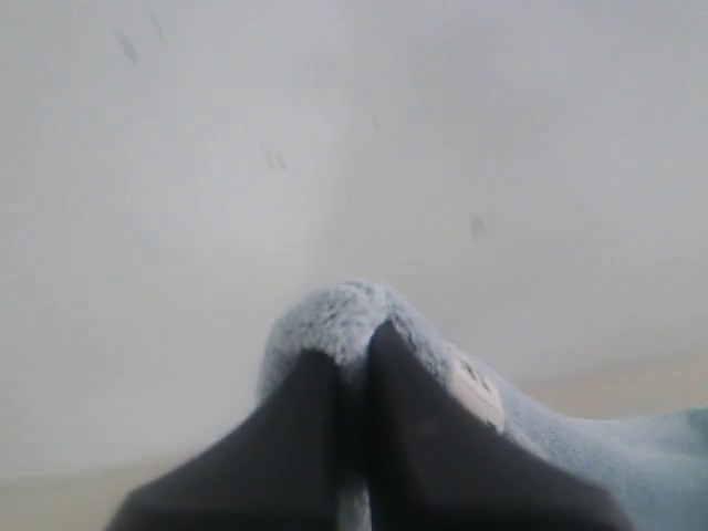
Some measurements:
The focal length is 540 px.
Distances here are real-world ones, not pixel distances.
1. Judging from the image, how far is the point at (135, 197) from the point at (93, 219)?
1.6 in
2. what is distance of the point at (79, 281) to the camera
19.3 in
3. how far between the point at (485, 108) and the point at (89, 21)
12.5 in
4. For this image, is the point at (93, 219) less than 35 in away from the camera? Return a boolean.
True
5. Distance between the point at (703, 345) and the point at (79, 281) please
30.8 in
